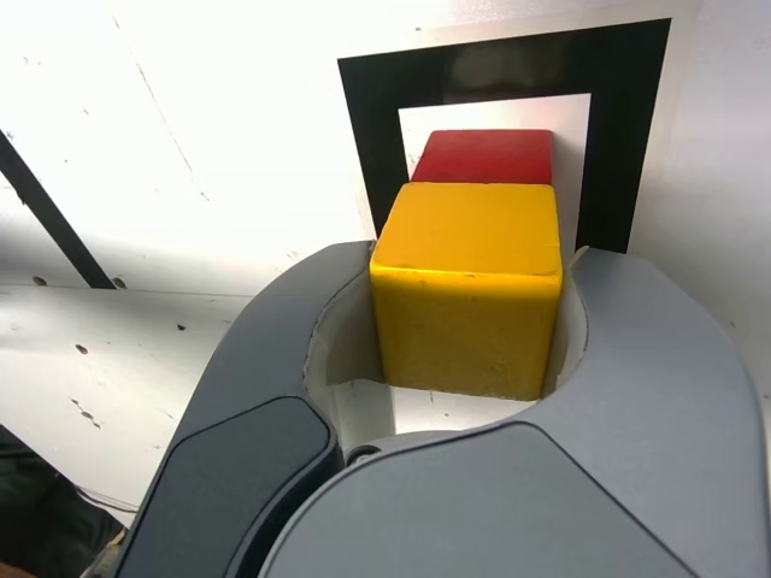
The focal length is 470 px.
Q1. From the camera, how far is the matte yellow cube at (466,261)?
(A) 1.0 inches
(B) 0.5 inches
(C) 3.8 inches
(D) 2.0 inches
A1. C

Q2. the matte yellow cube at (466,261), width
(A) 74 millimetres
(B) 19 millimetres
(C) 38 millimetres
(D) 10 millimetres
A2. C

